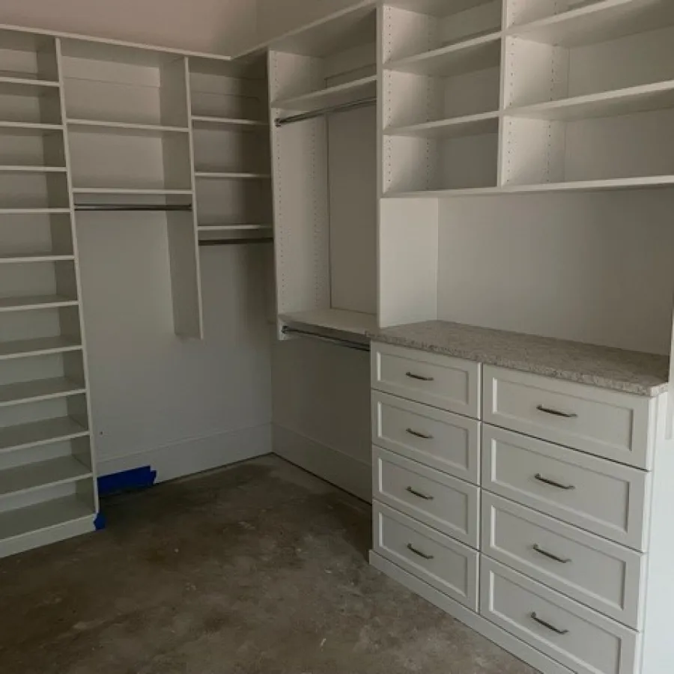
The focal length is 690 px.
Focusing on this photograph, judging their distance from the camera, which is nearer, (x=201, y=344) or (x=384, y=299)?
(x=384, y=299)

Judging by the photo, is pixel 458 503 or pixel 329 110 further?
pixel 329 110

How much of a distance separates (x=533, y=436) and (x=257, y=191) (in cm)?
255

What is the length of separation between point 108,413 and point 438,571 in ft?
6.97

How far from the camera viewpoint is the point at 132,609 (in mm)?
2805

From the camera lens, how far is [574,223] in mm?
2549

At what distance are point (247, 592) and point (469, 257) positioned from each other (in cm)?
173

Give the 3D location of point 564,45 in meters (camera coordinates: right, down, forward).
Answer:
(0.80, -1.03, 2.43)

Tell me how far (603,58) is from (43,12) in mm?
2685

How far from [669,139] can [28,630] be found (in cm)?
294

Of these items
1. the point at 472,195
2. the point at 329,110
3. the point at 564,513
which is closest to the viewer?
the point at 564,513

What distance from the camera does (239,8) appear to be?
4.00m

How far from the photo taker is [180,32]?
12.5ft

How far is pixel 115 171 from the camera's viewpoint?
12.1 ft

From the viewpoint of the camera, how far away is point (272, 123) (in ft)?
11.5

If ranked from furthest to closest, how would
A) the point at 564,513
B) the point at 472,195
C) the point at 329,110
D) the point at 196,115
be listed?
the point at 196,115, the point at 329,110, the point at 472,195, the point at 564,513

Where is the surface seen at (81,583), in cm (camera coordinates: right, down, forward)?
(-112, 108, 301)

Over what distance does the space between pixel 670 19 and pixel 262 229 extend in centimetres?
258

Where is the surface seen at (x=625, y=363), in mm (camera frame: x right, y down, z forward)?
(936, 86, 2225)

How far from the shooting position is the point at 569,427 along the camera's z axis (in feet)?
7.14

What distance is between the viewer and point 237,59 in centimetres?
361

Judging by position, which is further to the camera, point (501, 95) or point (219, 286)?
point (219, 286)

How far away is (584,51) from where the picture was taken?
7.97ft
